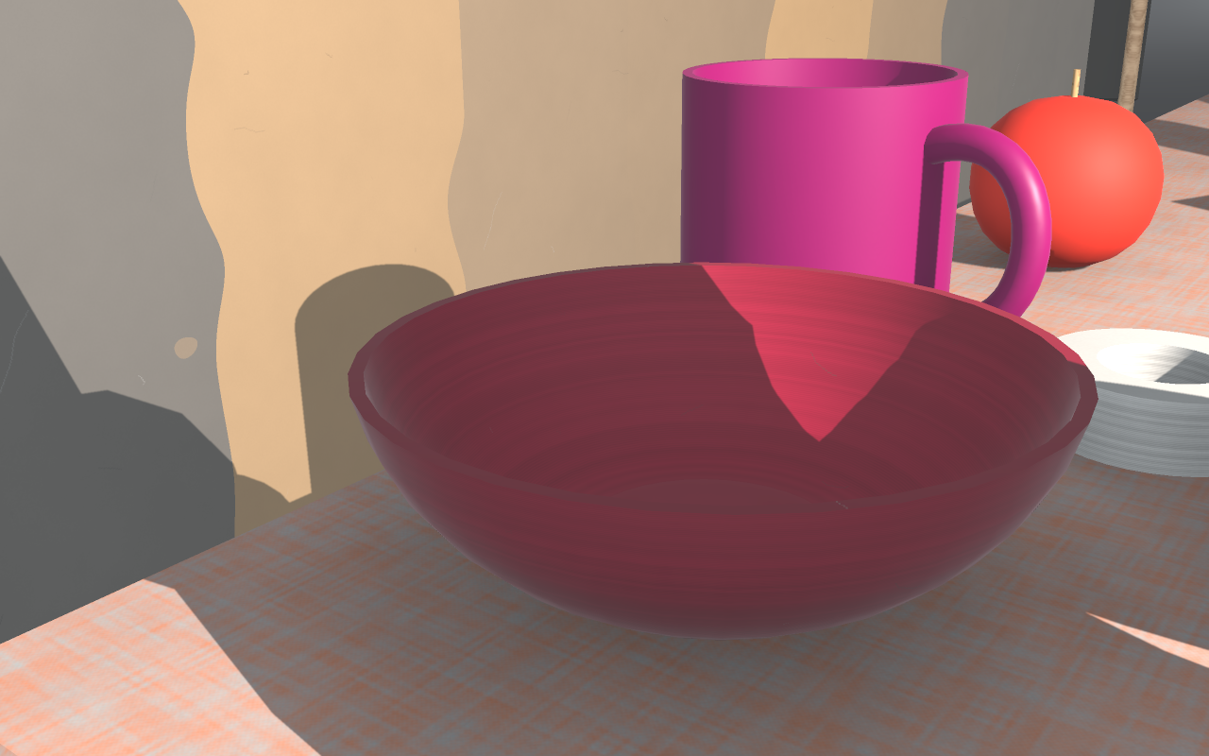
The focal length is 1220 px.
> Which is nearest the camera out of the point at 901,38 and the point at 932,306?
point at 932,306
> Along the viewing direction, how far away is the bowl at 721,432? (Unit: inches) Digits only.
11.8
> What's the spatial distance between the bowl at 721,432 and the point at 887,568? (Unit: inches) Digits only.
4.4
